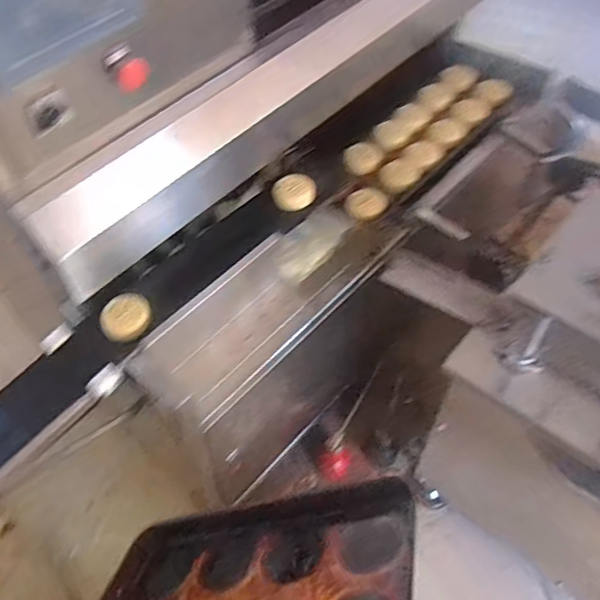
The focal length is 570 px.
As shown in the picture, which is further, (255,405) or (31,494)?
(31,494)

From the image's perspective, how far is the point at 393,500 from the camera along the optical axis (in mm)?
614

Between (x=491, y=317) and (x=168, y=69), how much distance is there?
674mm

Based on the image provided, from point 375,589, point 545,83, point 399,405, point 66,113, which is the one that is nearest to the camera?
point 375,589

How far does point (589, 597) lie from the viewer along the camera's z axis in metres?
1.195

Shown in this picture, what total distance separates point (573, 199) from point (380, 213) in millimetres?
503

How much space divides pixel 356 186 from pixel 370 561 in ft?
2.445

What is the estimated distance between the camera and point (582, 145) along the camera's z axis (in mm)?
1375

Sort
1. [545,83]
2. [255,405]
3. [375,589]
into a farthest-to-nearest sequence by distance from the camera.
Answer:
[545,83] → [255,405] → [375,589]

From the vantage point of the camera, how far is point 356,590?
549 millimetres

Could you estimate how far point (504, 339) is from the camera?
983 mm

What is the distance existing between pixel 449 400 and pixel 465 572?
44.6cm

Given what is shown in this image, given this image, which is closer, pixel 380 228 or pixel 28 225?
pixel 28 225

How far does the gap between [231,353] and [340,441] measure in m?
0.631

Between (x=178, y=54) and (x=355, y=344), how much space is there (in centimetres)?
83.7

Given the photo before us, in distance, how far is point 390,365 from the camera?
4.834 feet

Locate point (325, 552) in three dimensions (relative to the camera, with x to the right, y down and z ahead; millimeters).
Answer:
(26, 269, 613)

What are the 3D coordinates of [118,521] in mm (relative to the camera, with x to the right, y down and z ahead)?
(-455, 555, 1383)

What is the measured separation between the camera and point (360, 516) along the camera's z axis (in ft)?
2.052

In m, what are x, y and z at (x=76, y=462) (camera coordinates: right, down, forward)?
(-0.584, 0.425, 1.435)

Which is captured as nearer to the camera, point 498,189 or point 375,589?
point 375,589

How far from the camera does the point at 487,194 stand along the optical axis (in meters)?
1.650

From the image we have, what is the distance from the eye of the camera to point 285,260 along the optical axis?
1.073m
